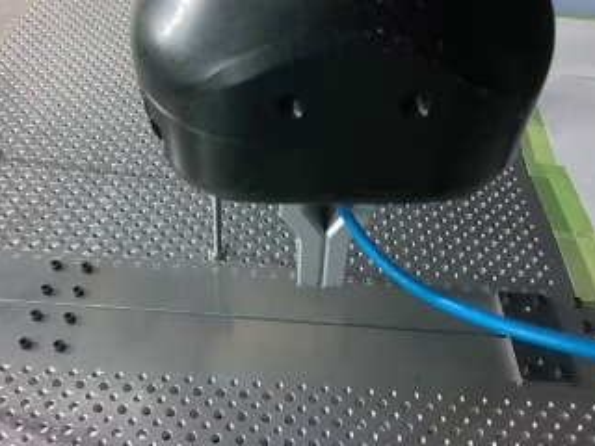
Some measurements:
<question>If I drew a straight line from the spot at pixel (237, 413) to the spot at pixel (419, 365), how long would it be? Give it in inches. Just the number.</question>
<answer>7</answer>
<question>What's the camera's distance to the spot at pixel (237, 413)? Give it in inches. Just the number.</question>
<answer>19</answer>
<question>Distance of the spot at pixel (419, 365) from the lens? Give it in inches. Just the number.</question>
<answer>21</answer>
